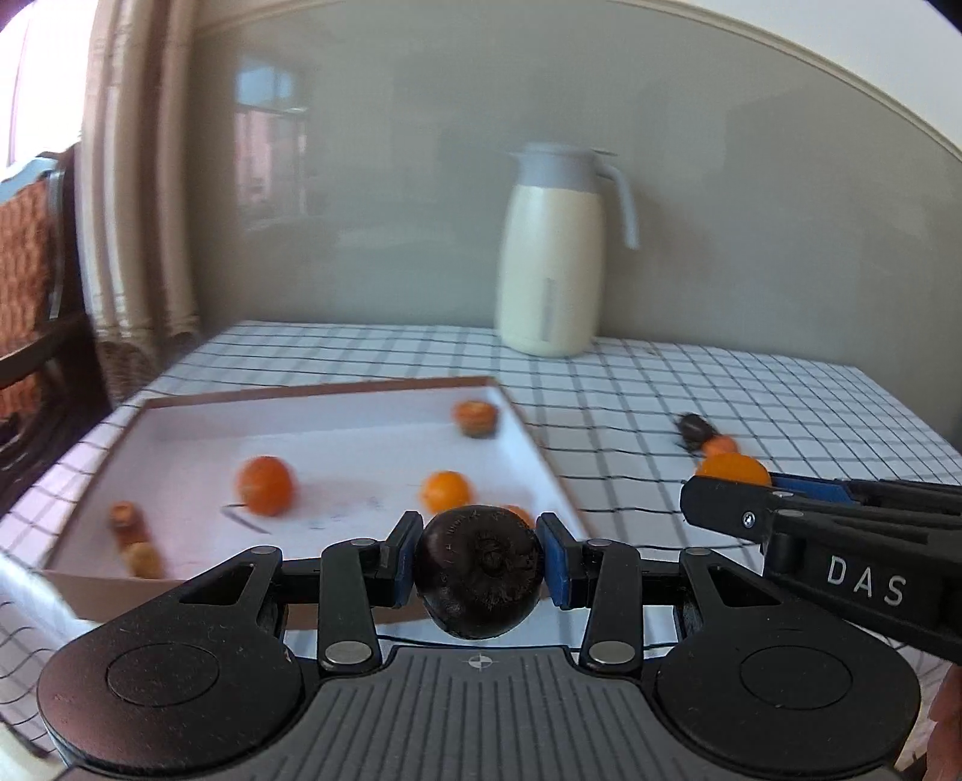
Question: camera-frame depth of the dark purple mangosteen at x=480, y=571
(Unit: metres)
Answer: 0.117

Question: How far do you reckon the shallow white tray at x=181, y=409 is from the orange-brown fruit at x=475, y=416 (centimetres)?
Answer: 26.7

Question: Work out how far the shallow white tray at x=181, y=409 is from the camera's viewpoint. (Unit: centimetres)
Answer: 33.8

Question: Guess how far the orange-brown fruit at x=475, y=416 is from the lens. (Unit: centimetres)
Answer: 38.0

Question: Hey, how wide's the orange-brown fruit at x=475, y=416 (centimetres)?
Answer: 3.8

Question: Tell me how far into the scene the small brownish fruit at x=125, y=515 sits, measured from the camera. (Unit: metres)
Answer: 0.225

